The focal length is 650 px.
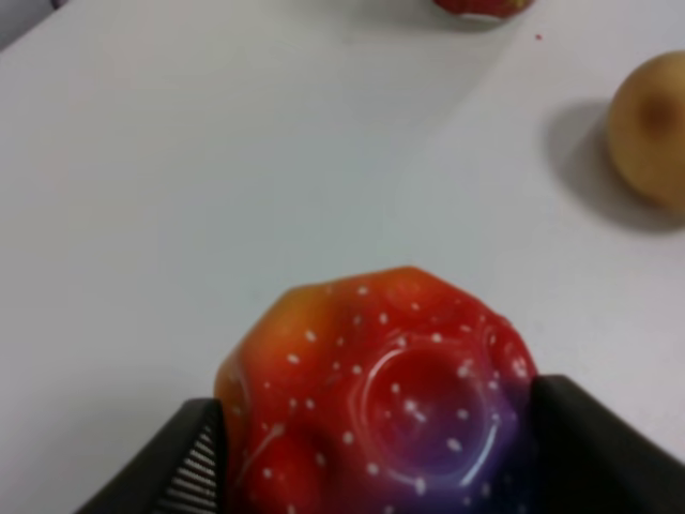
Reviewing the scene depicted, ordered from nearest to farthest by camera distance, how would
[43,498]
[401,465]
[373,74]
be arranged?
[401,465], [43,498], [373,74]

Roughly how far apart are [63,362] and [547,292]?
16.8cm

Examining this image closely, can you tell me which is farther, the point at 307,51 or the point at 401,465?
the point at 307,51

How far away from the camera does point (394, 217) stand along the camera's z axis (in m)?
0.245

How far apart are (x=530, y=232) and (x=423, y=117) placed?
65 mm

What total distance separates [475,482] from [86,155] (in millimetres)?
215

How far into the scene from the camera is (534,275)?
9.22 inches

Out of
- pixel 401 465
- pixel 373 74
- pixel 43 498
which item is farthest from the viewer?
pixel 373 74

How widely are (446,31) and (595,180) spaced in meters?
0.094

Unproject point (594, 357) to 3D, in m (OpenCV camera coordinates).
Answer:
(0.085, 0.035, 0.221)

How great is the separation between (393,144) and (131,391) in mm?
135

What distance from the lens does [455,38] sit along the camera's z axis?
0.287 metres

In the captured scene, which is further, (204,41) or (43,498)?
(204,41)

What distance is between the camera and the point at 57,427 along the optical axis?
212mm

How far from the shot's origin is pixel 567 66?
0.916 feet

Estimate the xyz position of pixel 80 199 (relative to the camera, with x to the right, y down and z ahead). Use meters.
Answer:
(-0.099, -0.020, 0.249)

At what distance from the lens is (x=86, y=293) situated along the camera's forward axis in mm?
232

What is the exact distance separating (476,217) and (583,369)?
6.6 centimetres

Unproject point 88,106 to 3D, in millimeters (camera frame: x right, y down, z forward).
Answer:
(-104, -60, 269)

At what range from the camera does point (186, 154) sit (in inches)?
10.21

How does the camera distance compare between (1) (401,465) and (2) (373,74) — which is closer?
(1) (401,465)

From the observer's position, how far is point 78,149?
260 millimetres

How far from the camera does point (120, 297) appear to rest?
23.2 centimetres
